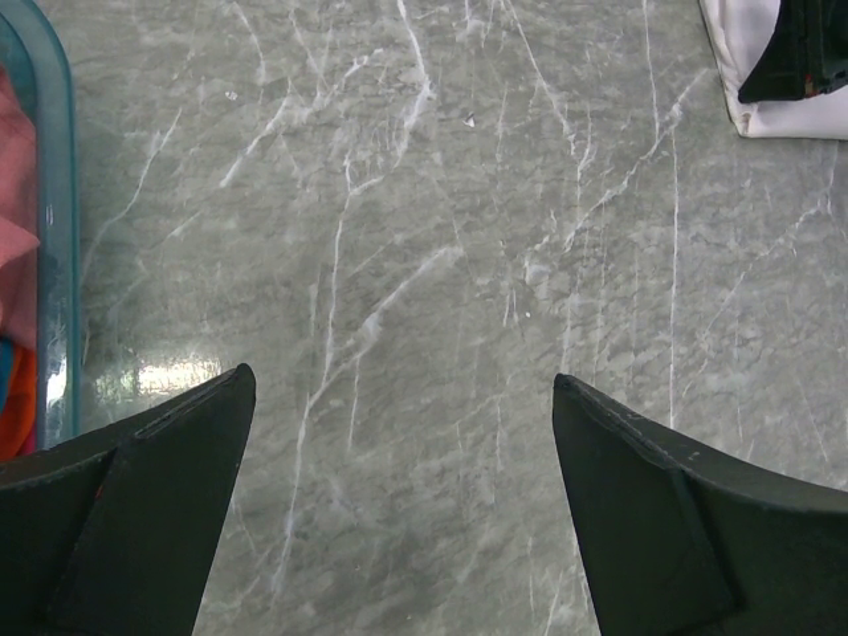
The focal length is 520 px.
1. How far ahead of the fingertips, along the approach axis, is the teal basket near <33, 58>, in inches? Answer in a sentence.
The fingertips would draw level with the teal basket near <33, 58> after a forward move of 6.0 in.
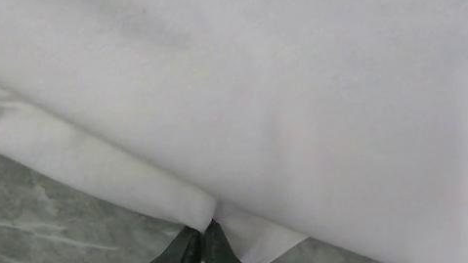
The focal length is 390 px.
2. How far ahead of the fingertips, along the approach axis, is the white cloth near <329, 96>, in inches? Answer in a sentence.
The fingertips would draw level with the white cloth near <329, 96> after a forward move of 1.0 in.
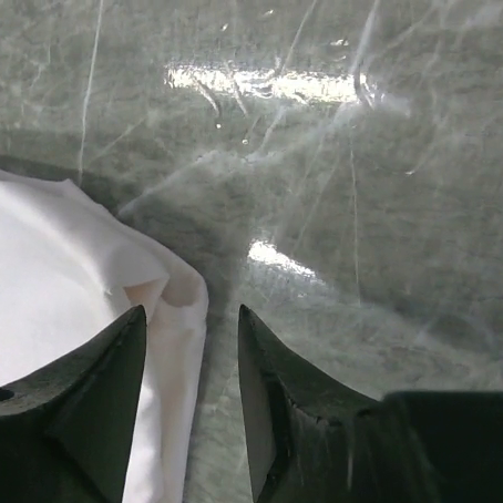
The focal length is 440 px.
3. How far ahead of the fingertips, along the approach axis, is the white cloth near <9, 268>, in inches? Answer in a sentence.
The fingertips would draw level with the white cloth near <9, 268> after a forward move of 2.5 in.
